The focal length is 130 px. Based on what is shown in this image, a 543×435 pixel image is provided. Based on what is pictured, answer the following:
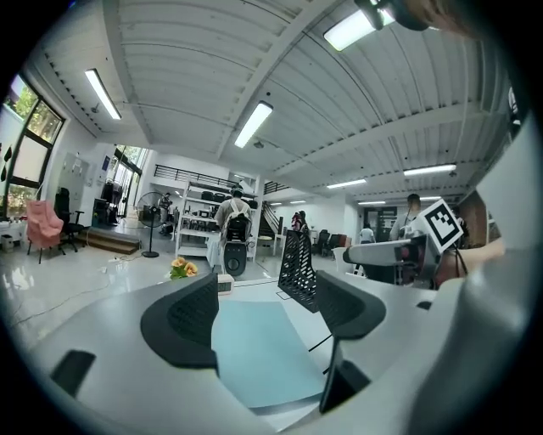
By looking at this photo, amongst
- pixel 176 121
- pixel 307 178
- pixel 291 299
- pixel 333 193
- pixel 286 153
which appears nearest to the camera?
pixel 291 299

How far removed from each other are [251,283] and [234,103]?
2347mm

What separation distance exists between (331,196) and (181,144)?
5.747m

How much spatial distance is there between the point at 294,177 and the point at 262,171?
1239 millimetres

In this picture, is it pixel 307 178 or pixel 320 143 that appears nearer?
pixel 320 143

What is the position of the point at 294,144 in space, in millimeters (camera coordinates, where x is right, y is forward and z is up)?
(572, 2618, 1513)

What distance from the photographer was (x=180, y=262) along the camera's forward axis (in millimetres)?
408

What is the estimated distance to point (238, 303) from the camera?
372 millimetres

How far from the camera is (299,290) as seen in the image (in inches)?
19.58

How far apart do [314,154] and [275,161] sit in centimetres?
119.2

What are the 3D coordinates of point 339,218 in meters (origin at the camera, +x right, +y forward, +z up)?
(2.933, 4.906, -0.243)

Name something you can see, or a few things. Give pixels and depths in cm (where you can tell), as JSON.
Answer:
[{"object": "file holder", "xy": [297, 263], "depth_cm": 54.9}, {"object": "folder", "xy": [263, 348]}]

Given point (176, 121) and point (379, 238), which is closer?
point (176, 121)

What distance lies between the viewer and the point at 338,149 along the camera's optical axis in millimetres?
2246

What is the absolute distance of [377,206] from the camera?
4.938 m

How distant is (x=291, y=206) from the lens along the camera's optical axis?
602.3 cm

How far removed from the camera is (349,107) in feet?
4.466

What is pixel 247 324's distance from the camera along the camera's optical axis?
28.2 centimetres
